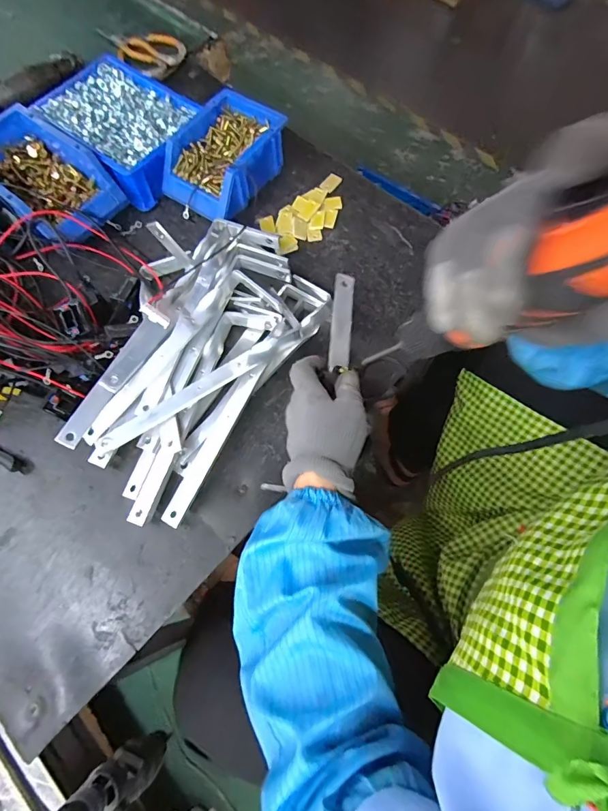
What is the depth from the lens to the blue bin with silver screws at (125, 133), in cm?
56.5
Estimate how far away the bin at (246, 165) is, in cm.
54.4
